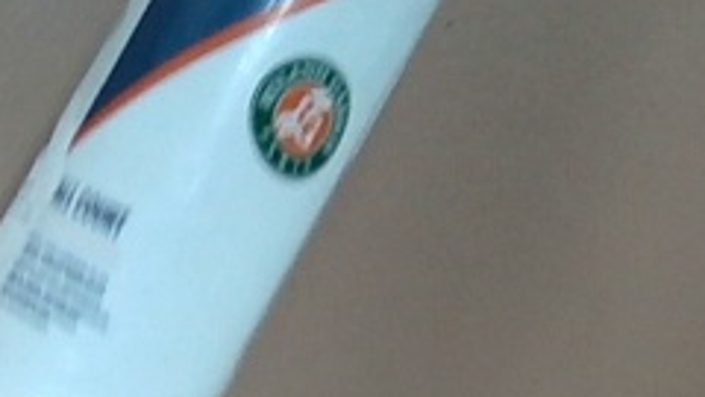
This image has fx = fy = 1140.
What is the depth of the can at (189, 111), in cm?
29.0
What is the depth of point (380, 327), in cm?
36.9
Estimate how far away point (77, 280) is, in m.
0.275
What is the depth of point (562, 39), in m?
0.372
